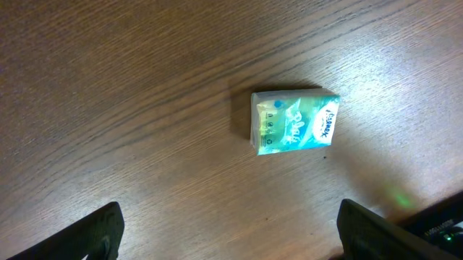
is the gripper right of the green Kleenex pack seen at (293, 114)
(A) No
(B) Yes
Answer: (A) No
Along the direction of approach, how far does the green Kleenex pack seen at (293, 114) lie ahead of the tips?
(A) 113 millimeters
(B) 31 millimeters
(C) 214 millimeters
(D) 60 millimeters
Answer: (A) 113 millimeters
